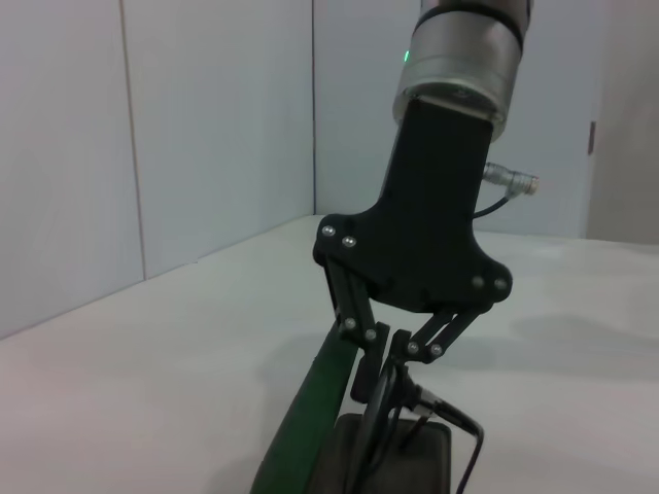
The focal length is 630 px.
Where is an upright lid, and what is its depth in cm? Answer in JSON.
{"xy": [315, 411], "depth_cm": 25.4}
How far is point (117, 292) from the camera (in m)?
0.618
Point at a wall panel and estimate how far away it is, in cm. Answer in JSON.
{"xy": [154, 154], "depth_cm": 63.8}
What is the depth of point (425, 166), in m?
0.282
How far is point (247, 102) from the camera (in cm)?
77.5
